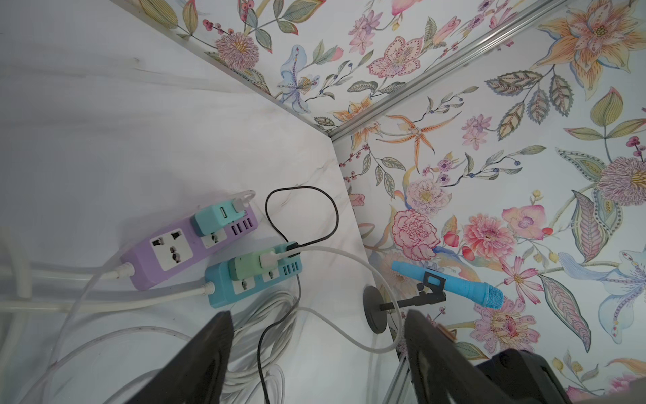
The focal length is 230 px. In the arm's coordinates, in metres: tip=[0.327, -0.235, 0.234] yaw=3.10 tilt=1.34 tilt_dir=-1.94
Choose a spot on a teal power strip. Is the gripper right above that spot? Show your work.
Teal power strip: pixel (232, 291)
Spot straight below the gripper: (114, 364)
Error right in the picture ≈ 0.077 m
Error up in the picture ≈ 0.073 m
Picture right, in the arm's axes = (cos(yaw), sin(yaw)) = (cos(3.10), sin(3.10)) = (-0.999, 0.042)
Picture up, in the arm's axes = (-sin(yaw), cos(yaw)) = (-0.042, -0.999)
Move = error right × picture right + error up × picture up = 0.077 × (-0.999, 0.042) + 0.073 × (-0.042, -0.999) = (-0.080, -0.070) m
Goal = tip + move = (0.327, -0.235) + (-0.080, -0.070) = (0.247, -0.305) m
Length of the move = √((-0.080)² + (-0.070)²) = 0.106 m
Lined up (within 0.02 m)? 0.106 ≥ 0.02, so no
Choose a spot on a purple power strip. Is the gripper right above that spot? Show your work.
Purple power strip: pixel (173, 248)
Spot straight below the gripper: (114, 364)
Error right in the picture ≈ -0.003 m
Error up in the picture ≈ 0.093 m
Picture right, in the arm's axes = (cos(yaw), sin(yaw)) = (cos(3.10), sin(3.10)) = (-0.999, 0.042)
Picture up, in the arm's axes = (-sin(yaw), cos(yaw)) = (-0.042, -0.999)
Move = error right × picture right + error up × picture up = -0.003 × (-0.999, 0.042) + 0.093 × (-0.042, -0.999) = (-0.001, -0.093) m
Goal = tip + move = (0.327, -0.235) + (-0.001, -0.093) = (0.326, -0.328) m
Length of the move = √((-0.001)² + (-0.093)²) = 0.093 m
Lined up (within 0.02 m)? 0.093 ≥ 0.02, so no
